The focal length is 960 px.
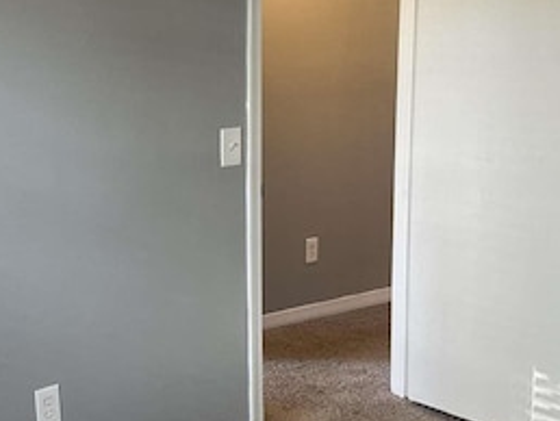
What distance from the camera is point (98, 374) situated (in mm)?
2759

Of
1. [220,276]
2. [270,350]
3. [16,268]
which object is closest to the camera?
[16,268]

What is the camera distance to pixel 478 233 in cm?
335

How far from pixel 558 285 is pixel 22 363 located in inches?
66.7

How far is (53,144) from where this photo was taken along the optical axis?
99.7 inches

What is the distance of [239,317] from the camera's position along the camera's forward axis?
310 centimetres

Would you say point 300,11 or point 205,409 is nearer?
point 205,409

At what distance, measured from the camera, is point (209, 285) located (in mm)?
2982

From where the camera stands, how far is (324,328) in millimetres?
4528

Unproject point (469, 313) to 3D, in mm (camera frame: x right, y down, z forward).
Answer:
(639, 353, 3430)

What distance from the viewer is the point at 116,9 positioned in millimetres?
2602

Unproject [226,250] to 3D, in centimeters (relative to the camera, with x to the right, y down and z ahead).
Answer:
(-17, 13, 301)

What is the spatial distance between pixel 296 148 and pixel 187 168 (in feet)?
5.57

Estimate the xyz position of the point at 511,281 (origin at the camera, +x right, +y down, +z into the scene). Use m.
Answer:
(0.74, 0.23, 3.29)

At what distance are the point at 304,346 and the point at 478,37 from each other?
164cm

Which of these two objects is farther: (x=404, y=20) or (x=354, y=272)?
(x=354, y=272)

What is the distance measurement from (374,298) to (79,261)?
2.55m

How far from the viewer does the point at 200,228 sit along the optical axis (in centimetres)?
293

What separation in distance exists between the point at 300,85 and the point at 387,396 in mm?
1507

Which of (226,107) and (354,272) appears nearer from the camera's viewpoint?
(226,107)

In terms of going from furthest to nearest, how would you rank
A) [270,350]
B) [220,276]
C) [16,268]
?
[270,350], [220,276], [16,268]

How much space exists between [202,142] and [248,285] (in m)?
0.51

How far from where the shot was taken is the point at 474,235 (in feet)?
11.0
